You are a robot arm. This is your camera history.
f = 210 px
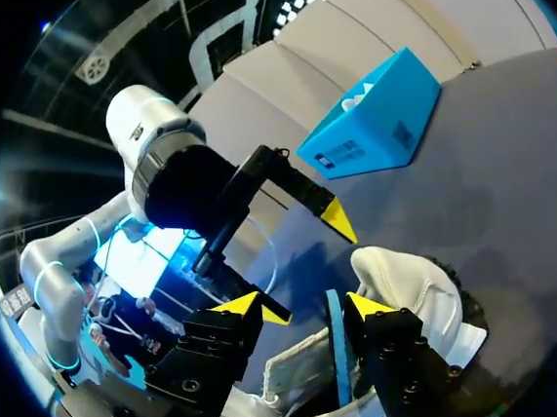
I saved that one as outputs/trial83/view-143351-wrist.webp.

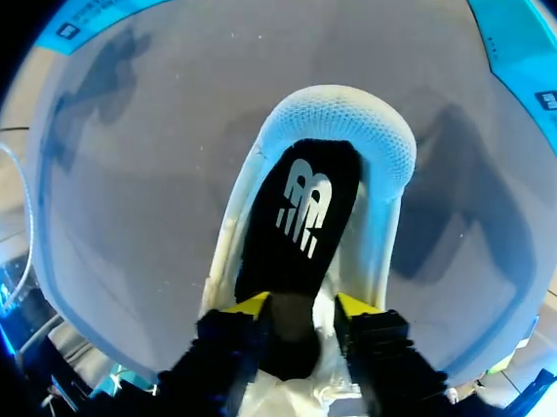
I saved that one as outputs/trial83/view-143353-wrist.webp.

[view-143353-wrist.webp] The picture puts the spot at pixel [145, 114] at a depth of 0.158 m.
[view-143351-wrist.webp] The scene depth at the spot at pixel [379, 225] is 0.288 m.
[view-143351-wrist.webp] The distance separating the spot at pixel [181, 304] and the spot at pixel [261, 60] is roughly 2.446 m.
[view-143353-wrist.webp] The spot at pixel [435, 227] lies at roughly 0.158 m from the camera.
